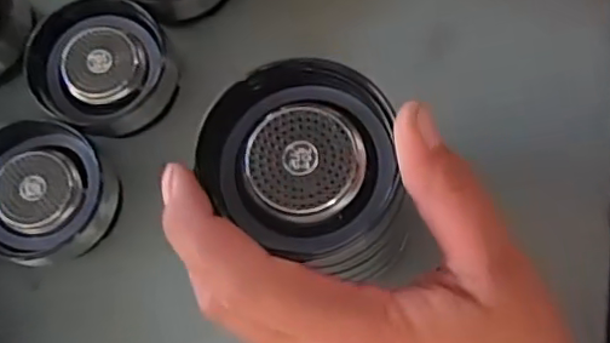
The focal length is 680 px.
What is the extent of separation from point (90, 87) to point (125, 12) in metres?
0.045

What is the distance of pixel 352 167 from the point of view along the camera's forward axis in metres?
0.227

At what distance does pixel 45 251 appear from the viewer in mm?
349

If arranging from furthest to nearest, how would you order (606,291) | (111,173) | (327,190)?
1. (111,173)
2. (606,291)
3. (327,190)

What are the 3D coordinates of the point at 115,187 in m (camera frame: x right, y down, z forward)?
(-0.092, 0.009, 0.363)

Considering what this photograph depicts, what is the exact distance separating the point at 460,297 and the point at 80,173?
0.724ft

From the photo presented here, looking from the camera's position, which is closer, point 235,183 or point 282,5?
point 235,183

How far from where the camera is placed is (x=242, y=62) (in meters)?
0.389

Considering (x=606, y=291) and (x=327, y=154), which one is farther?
(x=606, y=291)

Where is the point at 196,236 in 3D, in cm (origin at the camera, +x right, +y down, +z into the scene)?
(-3.2, 2.0, 21.5)

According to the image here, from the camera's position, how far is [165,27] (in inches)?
15.24

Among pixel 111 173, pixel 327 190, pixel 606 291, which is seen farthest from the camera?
pixel 111 173

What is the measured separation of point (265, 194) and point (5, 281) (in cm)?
20.5

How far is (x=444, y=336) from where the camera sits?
20.5cm

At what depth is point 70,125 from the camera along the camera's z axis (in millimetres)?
363

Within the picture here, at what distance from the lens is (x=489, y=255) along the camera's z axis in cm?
21.3

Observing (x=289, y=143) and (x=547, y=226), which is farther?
(x=547, y=226)

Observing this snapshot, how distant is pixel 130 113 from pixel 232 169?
0.145 meters

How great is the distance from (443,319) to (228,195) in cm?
8.6

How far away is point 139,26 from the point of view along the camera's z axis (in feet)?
1.235

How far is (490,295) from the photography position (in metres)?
0.211

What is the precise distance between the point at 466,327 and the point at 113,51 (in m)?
0.244

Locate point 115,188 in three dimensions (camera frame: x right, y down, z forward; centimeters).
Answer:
(-9.2, 0.9, 36.3)
